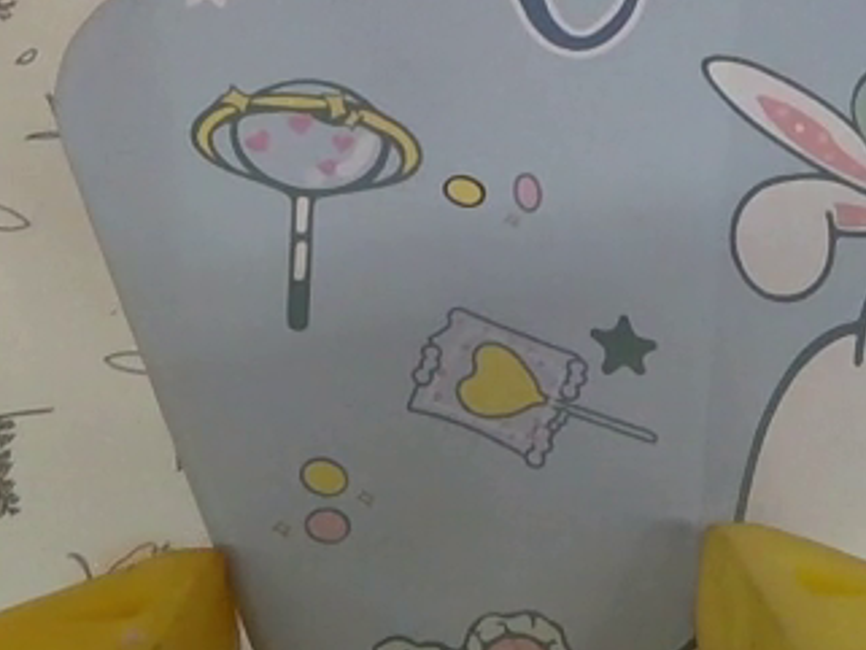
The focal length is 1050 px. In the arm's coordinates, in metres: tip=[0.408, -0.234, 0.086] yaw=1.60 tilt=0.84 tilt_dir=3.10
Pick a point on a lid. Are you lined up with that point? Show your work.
Lid: pixel (710, 155)
Going straight down, the gripper lands at: (463, 596)
Offset right in the picture ≈ 0.026 m
Offset up in the picture ≈ 0.042 m
Picture right, in the arm's axes = (cos(yaw), sin(yaw)) = (cos(1.60), sin(1.60)) = (-0.029, 1.000)
Picture up, in the arm's axes = (-sin(yaw), cos(yaw)) = (-1.000, -0.029)
Move = offset right · picture right + offset up · picture up = 0.026 · (-0.029, 1.000) + 0.042 · (-1.000, -0.029) = (-0.043, 0.025) m
Target = tip + move = (0.408, -0.234) + (-0.043, 0.025) = (0.365, -0.209) m
Distance to move = √((-0.043)² + 0.025²) = 0.050 m
Lined up (within 0.02 m)? 0.050 ≥ 0.02, so no
